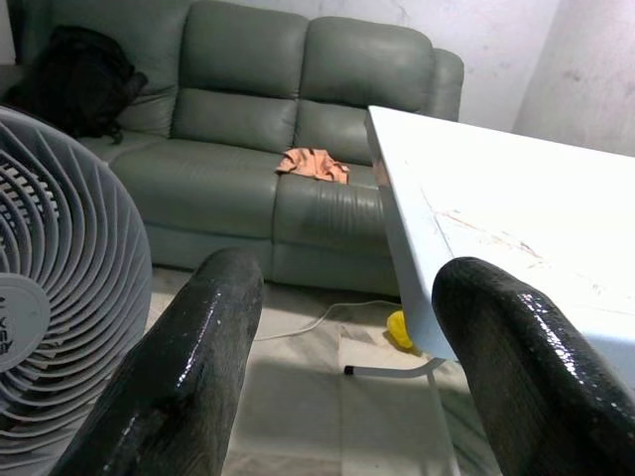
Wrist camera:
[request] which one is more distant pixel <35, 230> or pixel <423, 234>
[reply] pixel <423, 234>
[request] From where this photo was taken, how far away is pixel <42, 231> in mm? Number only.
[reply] 277
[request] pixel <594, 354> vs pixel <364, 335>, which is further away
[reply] pixel <364, 335>
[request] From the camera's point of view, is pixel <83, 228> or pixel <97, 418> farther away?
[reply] pixel <83, 228>
